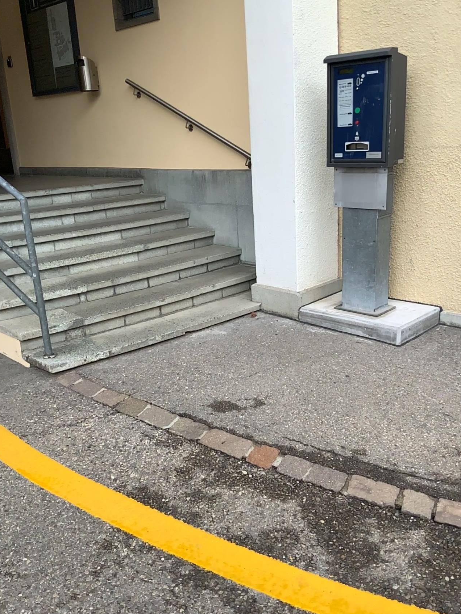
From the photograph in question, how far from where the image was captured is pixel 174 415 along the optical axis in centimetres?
304

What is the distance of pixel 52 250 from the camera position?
183 inches

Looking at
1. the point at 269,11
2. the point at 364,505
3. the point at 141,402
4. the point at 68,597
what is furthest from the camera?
the point at 269,11

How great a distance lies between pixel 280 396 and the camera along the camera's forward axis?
10.4 feet

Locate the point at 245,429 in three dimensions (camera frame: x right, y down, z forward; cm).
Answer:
(7, 61, 287)

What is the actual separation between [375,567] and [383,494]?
40cm

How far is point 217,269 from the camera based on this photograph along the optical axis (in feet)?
16.0

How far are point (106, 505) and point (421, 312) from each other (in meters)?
2.58

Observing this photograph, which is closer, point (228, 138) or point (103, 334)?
point (103, 334)

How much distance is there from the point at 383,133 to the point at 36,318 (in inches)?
100

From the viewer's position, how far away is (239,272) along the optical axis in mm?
4884

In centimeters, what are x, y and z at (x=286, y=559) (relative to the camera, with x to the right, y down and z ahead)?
(20, 90, 204)

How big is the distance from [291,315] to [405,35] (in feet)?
6.58

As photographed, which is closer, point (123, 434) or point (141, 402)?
point (123, 434)

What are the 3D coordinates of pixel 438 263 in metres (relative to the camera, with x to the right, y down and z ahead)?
(1.43, -0.30, 3.97)

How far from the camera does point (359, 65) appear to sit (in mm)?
3539

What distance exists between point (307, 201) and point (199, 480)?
2.42m

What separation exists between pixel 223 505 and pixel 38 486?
0.83 metres

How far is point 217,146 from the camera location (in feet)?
16.4

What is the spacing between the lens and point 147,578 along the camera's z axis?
1980 mm

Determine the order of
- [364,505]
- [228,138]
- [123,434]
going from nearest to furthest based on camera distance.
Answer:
[364,505] → [123,434] → [228,138]

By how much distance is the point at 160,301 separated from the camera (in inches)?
172

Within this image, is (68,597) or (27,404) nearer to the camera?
(68,597)
